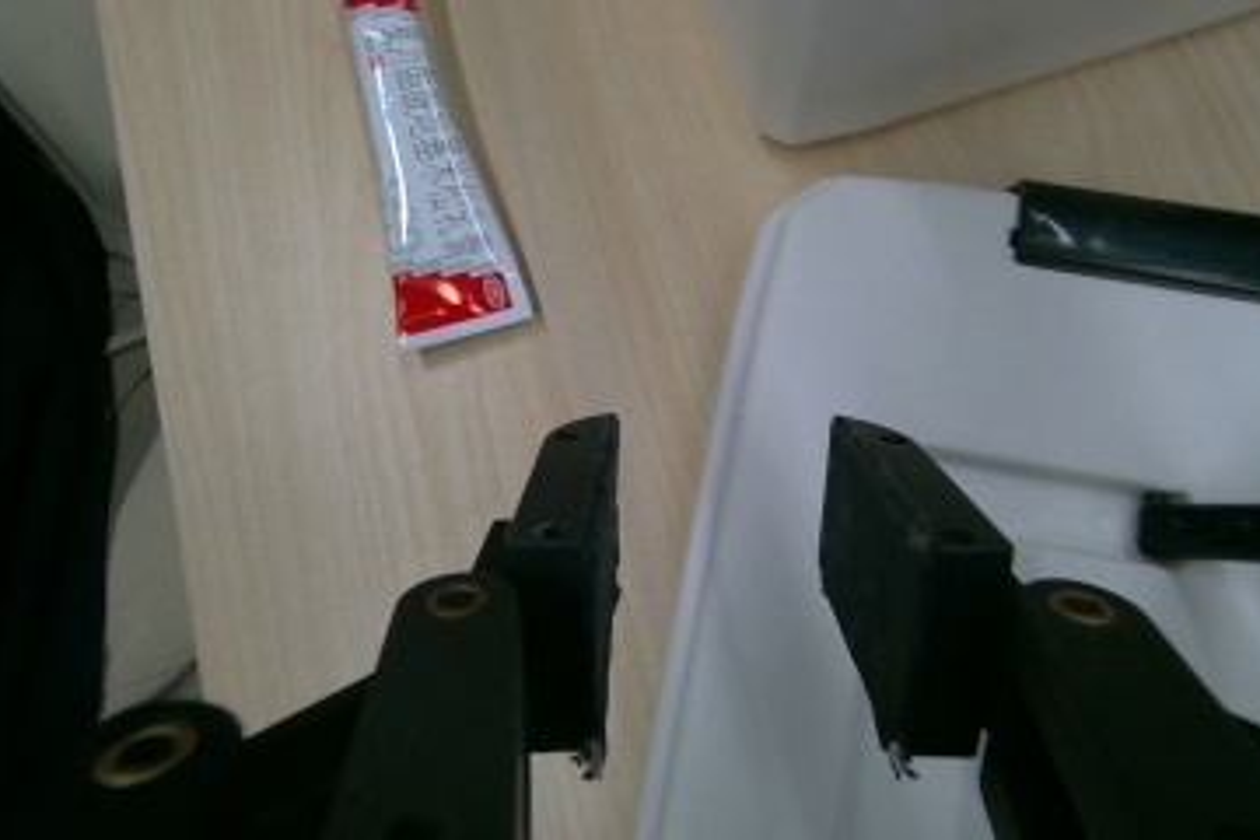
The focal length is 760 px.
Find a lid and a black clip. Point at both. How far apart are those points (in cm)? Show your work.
Lid: pixel (995, 369), depth ≈ 16.5 cm
Black clip: pixel (1184, 246), depth ≈ 16.0 cm
Gap across the image ≈ 4.6 cm
Depth gap = 16.5 − 16.0 = 0.5 cm
Total distance = √(gap across the image² + depth gap²) = √(4.6² + 0.5²) = 4.6 cm
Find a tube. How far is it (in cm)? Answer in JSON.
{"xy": [435, 180], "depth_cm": 19.5}
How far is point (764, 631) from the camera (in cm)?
18.0
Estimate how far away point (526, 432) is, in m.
0.19
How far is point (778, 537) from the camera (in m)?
0.18
